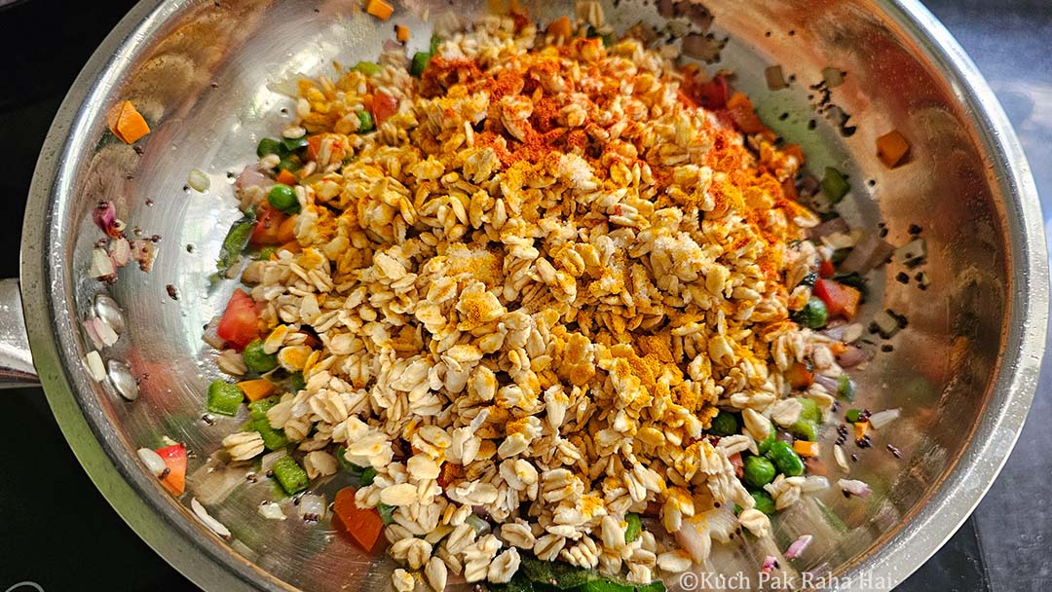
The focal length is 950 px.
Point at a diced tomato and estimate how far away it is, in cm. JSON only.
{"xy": [356, 520], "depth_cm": 23.0}
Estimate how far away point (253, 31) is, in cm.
26.8
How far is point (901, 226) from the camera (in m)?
0.271
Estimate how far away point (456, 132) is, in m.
0.251
